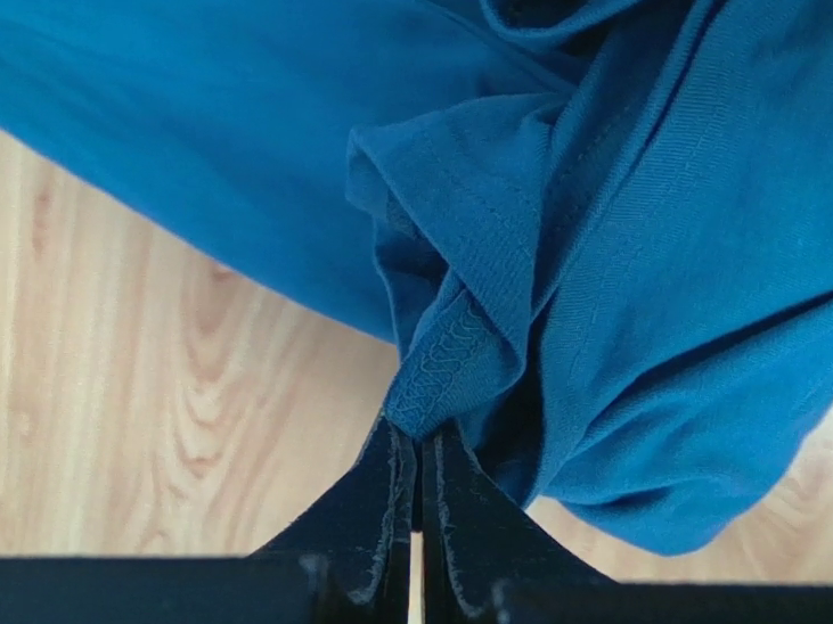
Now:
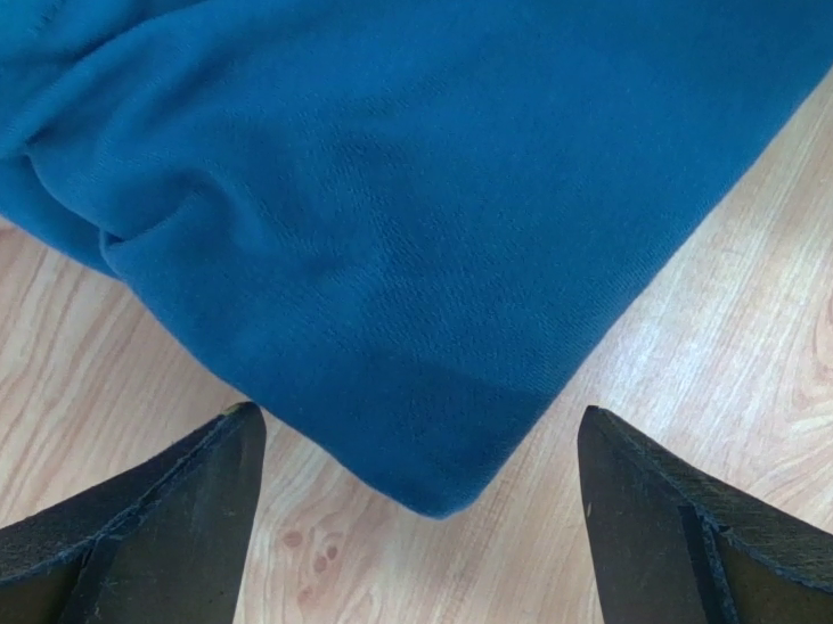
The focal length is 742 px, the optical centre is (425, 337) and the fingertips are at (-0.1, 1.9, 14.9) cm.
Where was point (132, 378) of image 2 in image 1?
[323, 377]
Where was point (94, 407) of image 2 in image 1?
[294, 402]
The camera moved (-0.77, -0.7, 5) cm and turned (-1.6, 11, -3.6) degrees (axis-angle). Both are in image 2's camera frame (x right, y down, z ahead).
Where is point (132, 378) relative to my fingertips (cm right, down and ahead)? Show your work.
Same point in image 1: (323, 377)
Lens distortion: small
Corrected for the turn = (323, 377) rotated by (1.6, -11, 3.6) degrees = (170, 346)
Parallax in x = 170 - 132 = 38 px
Pixels from centre = 170 - 425 = -255 px
Depth = (focal length × move right - pixels from centre × move ahead) / parallax = (742 × (-0.77) - (-255) × 5) / 38 = (-571.34 - (-1275)) / 38 = 703.66 / 38 = 18.5 cm
Right of the camera = (x - centre x) × depth / focal length = (132 - 425) × 18.5 / 742 = -7.3 cm
Down from the camera = (y - centre y) × depth / focal length = (378 - 337) × 18.5 / 742 = 1.0 cm
Offset = (right, down, depth) - fingertips = (-7.3, 1.0, 18.5) - (-0.1, 1.9, 14.9) = (-7.2, -0.9, 3.6) cm
Would closing now pinch that exact spot? no
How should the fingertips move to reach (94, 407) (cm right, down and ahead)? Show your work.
Same point in image 1: (294, 402)
Lens distortion: small
Corrected for the turn = (294, 402) rotated by (1.6, -11, 3.6) degrees = (137, 371)
Parallax in x = 137 - 94 = 43 px
Pixels from centre = 137 - 425 = -288 px
Depth = (focal length × move right - pixels from centre × move ahead) / parallax = (742 × (-0.77) - (-288) × 5) / 43 = (-571.34 - (-1440)) / 43 = 868.66 / 43 = 20.2 cm
Right of the camera = (x - centre x) × depth / focal length = (94 - 425) × 20.2 / 742 = -9.0 cm
Down from the camera = (y - centre y) × depth / focal length = (407 - 337) × 20.2 / 742 = 1.9 cm
Offset = (right, down, depth) - fingertips = (-9.0, 1.9, 20.2) - (-0.1, 1.9, 14.9) = (-8.9, 0.0, 5.3) cm
Would closing now pinch that exact spot? no
